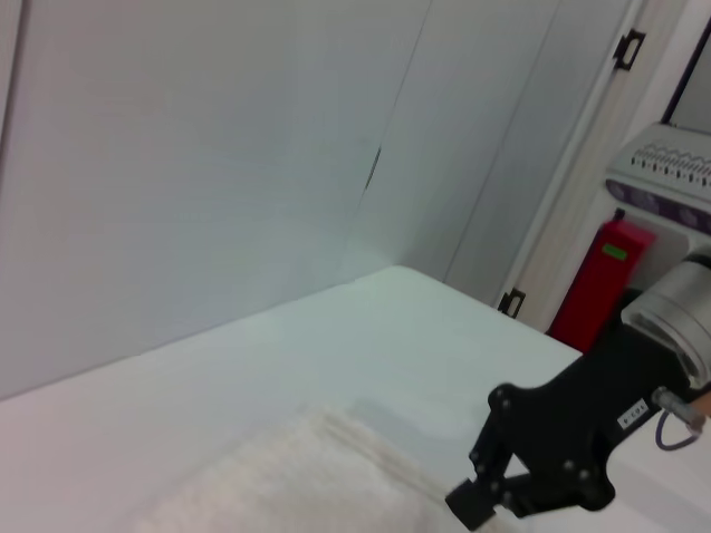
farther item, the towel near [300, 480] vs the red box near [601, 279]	the red box
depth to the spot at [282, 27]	46 centimetres
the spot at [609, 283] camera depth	286 centimetres
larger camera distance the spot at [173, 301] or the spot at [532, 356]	the spot at [532, 356]
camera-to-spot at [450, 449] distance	50 centimetres
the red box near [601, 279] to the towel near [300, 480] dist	268 centimetres
